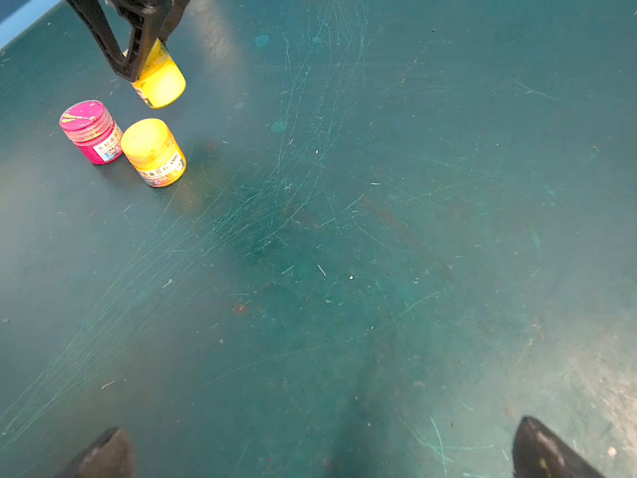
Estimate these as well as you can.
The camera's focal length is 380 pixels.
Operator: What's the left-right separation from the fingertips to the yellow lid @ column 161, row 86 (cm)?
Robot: left by 10
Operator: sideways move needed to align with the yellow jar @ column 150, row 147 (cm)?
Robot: left by 11
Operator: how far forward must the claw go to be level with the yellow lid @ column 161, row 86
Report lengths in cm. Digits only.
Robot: 20
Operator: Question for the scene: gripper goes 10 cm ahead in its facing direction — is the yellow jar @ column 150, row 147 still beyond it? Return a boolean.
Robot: true
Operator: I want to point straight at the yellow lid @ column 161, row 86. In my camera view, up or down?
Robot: up
